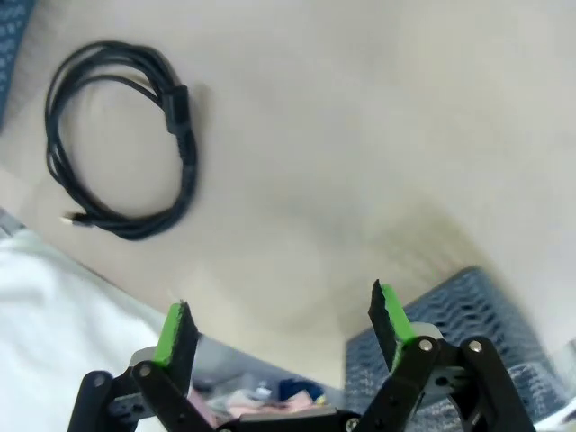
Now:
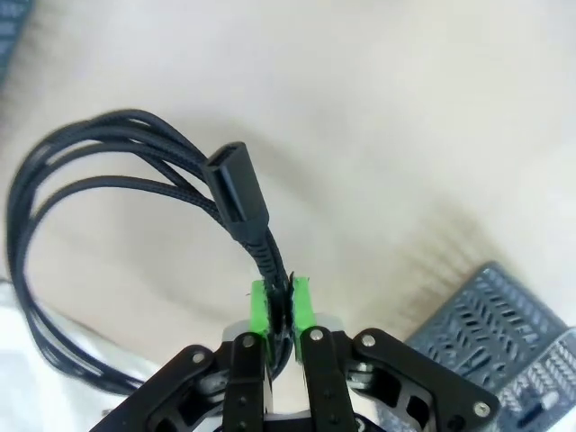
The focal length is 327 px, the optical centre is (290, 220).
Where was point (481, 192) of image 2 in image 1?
[469, 202]
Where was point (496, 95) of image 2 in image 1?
[498, 111]
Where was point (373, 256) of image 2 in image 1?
[352, 246]
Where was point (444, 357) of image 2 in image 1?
hidden
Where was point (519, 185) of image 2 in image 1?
[513, 201]
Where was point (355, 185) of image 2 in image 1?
[337, 184]
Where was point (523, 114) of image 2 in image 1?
[527, 132]
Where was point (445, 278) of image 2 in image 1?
[423, 274]
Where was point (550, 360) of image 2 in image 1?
hidden
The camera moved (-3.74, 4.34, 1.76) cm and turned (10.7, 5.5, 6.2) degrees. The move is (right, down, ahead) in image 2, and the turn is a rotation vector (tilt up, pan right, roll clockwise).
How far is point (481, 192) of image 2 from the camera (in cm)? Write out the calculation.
Same point in image 1: (469, 202)
Lens distortion: too large to triangulate
Depth ≈ 25.6 cm
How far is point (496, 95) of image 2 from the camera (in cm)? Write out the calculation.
Same point in image 1: (498, 111)
Lens distortion: too large to triangulate
Depth ≈ 21.8 cm
